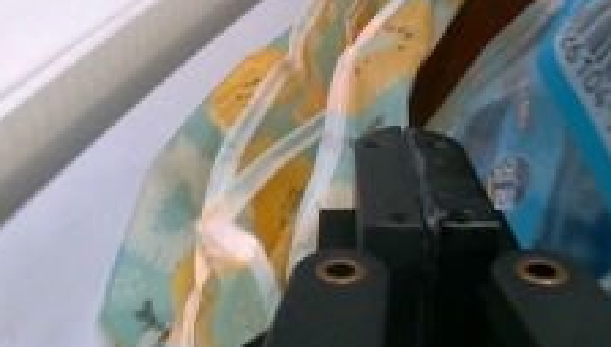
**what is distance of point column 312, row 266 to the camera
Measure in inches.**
I'd say 2.8 in.

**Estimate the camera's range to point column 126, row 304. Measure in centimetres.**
Close to 19.5 cm.

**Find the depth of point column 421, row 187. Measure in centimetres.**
8.7 cm.

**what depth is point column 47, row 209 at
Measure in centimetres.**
Maybe 21.4 cm.

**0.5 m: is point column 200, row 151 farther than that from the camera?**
nope

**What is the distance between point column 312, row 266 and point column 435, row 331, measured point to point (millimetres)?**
Looks like 21 mm.

